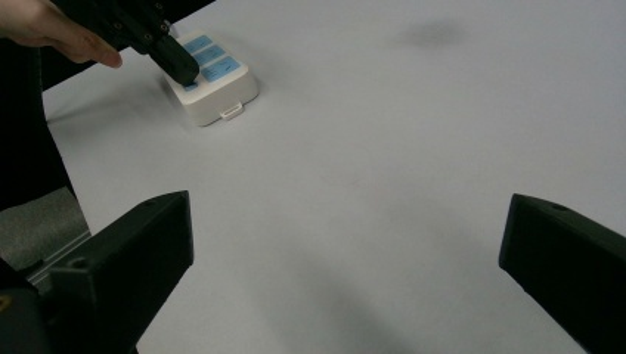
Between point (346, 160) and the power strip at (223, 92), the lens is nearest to point (346, 160).
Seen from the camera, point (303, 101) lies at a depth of 288 mm.
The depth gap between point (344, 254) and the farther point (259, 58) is 174 mm.
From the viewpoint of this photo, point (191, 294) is 195 mm away.
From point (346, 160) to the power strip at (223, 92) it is 136 mm.
